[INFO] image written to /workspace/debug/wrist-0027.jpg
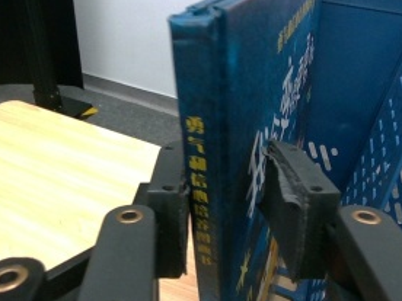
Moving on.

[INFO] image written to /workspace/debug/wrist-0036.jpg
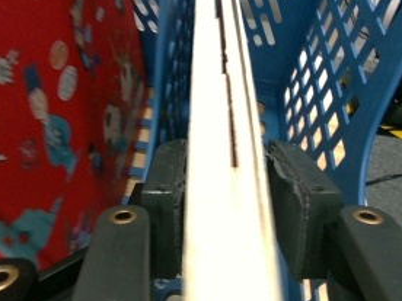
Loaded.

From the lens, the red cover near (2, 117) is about 0.088 m away.
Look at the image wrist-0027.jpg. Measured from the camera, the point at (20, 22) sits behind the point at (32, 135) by 0.839 m.
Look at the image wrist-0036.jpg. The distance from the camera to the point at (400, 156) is 1.069 m.
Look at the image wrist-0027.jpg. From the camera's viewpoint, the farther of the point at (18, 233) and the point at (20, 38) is the point at (20, 38).
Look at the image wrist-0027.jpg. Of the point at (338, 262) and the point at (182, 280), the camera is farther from the point at (182, 280).
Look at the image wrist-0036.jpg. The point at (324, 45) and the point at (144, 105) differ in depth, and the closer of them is the point at (324, 45).
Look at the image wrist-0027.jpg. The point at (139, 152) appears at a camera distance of 0.492 m.
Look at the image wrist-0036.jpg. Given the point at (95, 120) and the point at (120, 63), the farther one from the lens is the point at (120, 63).
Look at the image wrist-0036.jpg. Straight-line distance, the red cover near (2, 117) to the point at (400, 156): 1.227 m.
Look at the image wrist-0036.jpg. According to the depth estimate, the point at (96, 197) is 0.161 m from the camera.
